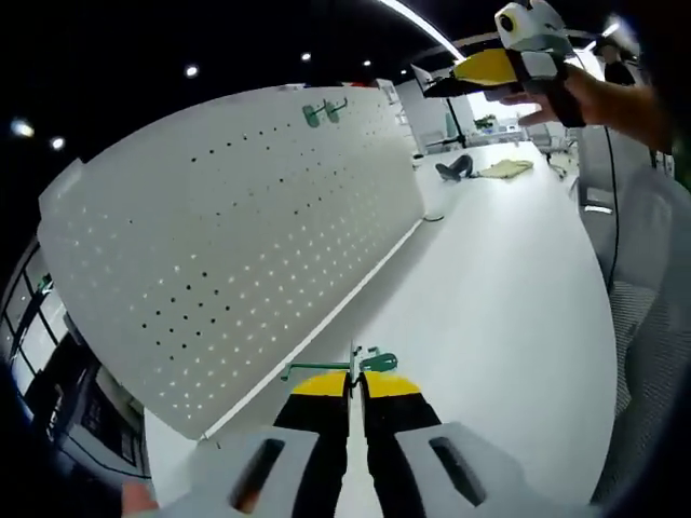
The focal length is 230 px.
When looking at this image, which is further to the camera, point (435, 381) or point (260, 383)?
point (260, 383)

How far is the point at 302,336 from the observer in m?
0.337

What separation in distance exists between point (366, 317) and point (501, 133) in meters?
3.510

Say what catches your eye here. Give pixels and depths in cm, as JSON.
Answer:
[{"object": "white table", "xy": [507, 292], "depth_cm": 26.0}, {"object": "green hook assembly", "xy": [383, 363], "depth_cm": 24.2}, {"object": "perforated mounting plate", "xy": [238, 237], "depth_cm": 26.0}]

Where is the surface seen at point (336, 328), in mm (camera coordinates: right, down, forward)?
(-23, 101, 350)

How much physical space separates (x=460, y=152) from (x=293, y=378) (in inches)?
72.22

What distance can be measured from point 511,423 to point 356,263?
1.140 ft

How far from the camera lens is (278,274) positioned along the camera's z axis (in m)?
0.304

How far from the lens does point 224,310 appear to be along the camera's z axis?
0.250m

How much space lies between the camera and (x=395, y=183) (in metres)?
0.491

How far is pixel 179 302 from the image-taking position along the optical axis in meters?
0.209

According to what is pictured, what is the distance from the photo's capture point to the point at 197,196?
21.6 cm

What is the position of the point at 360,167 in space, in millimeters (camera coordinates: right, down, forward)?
(17, -183, 405)

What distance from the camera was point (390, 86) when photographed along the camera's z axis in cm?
394.0

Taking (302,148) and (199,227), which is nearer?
(199,227)

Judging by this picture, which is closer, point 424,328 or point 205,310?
point 205,310

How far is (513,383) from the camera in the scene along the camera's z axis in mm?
159

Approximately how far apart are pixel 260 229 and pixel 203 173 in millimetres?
108
